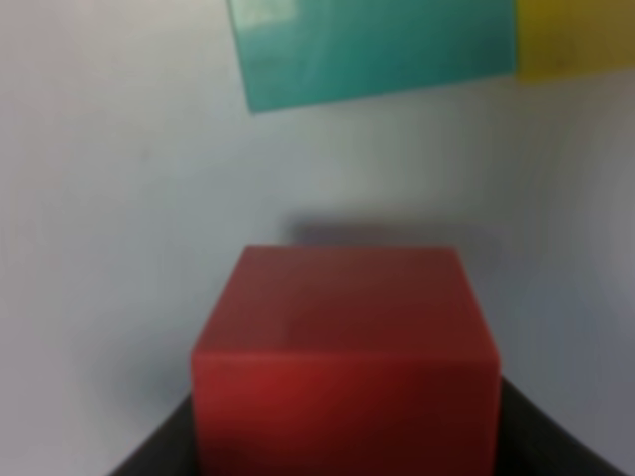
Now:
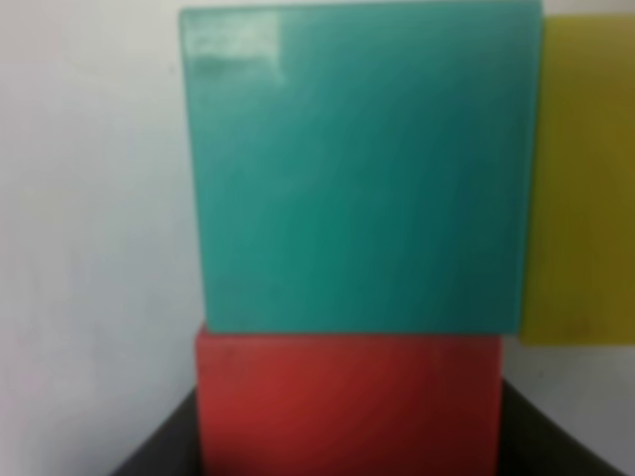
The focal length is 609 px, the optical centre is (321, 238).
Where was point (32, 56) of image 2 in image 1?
out of view
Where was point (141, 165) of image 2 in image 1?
out of view
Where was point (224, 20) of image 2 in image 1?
out of view
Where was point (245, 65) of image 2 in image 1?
out of view
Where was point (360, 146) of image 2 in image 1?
out of view
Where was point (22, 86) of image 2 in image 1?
out of view
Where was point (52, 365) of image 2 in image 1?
[104, 165]
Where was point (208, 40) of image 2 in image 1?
out of view
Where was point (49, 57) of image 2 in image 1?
out of view
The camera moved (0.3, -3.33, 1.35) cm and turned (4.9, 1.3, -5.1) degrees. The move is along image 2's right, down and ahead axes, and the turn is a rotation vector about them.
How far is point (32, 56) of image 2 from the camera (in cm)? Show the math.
Match in image 1: out of view, so can't triangulate
Depth: about 10.4 cm
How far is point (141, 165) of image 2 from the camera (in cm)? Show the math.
Match in image 1: out of view, so can't triangulate
Depth: about 10.8 cm
